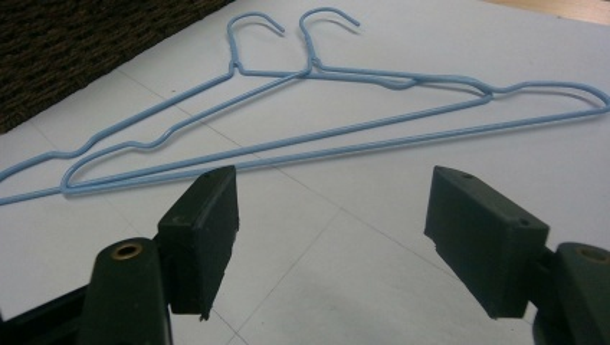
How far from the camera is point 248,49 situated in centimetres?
32.2

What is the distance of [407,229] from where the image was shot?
185 mm

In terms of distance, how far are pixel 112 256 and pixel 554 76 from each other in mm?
322

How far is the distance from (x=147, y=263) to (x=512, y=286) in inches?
3.13

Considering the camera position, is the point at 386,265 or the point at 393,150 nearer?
the point at 386,265

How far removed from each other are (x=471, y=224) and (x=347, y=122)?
0.565ft

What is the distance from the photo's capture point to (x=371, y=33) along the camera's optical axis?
316 mm

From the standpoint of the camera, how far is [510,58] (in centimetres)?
27.2

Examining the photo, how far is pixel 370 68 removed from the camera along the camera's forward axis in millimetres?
283

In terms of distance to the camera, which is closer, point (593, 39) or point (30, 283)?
point (30, 283)

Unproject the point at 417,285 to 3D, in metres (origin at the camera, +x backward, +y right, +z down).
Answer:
(-0.165, 0.060, 0.060)

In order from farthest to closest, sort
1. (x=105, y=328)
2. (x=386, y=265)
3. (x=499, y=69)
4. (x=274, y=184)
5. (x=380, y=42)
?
(x=380, y=42) > (x=499, y=69) > (x=274, y=184) > (x=386, y=265) > (x=105, y=328)

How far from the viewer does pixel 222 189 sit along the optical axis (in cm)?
8.7

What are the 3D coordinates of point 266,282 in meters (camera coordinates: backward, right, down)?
(-0.174, -0.021, 0.062)

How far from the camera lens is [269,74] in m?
0.29

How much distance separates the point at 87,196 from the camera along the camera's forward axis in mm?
225

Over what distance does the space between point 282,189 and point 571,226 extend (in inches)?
6.73
